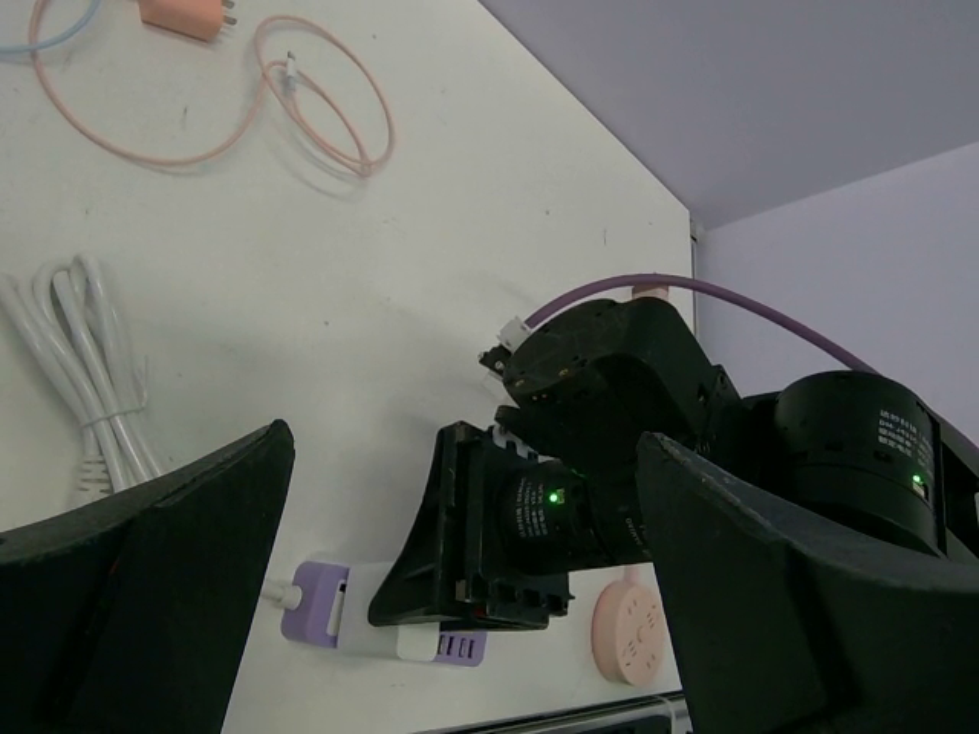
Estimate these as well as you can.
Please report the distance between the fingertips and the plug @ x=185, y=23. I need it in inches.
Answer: 15.0
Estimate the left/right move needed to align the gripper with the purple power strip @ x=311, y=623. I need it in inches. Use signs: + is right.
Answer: -4.0
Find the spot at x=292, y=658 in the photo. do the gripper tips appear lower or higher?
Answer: higher
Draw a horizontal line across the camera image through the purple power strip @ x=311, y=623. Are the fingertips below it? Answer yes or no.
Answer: no
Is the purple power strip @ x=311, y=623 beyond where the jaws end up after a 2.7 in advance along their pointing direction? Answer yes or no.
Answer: no
